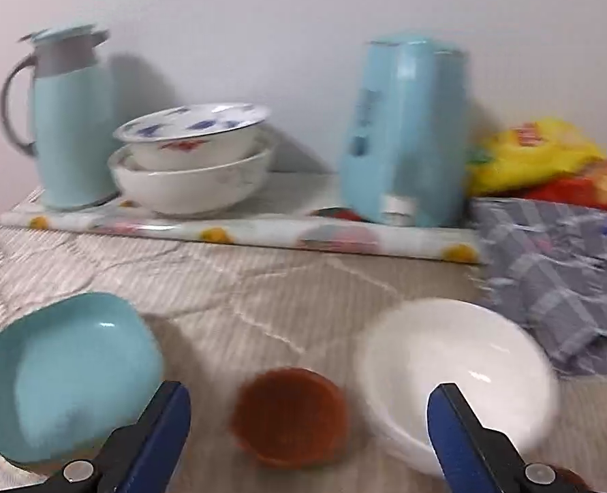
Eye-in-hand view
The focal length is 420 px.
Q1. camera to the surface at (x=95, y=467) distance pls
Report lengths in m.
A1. I'd say 0.07 m.

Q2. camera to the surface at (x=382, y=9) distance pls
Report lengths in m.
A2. The camera is 0.47 m from the surface at (x=382, y=9).

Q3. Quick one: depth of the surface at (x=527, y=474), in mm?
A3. Roughly 68 mm.

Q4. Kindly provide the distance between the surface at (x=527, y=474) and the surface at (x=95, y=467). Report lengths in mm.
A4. Straight line: 90 mm.

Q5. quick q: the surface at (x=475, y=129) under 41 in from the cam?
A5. Yes.

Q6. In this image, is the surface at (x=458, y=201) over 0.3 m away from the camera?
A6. Yes.

